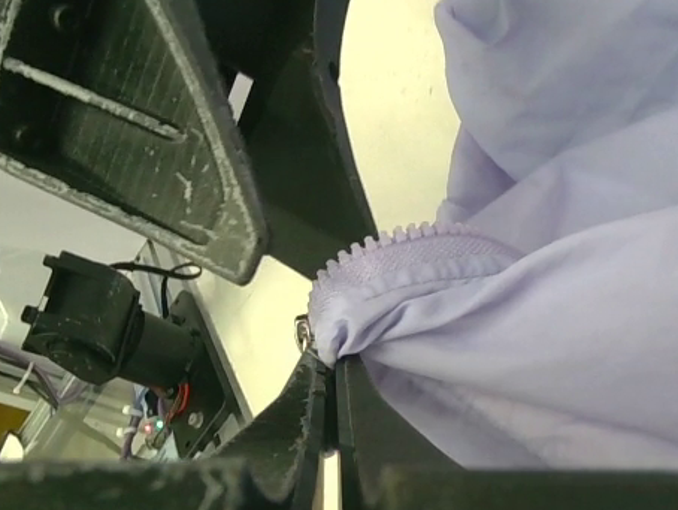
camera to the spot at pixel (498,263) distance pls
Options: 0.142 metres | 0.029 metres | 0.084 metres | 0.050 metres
0.142 metres
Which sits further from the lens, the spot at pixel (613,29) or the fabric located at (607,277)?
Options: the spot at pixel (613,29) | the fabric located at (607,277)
the spot at pixel (613,29)
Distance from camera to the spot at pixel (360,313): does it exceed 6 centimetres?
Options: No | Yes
Yes
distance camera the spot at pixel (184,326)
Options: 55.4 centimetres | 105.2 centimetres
55.4 centimetres
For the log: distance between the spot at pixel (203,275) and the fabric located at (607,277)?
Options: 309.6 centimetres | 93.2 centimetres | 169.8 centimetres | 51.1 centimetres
51.1 centimetres
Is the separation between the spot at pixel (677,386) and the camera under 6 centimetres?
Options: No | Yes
No
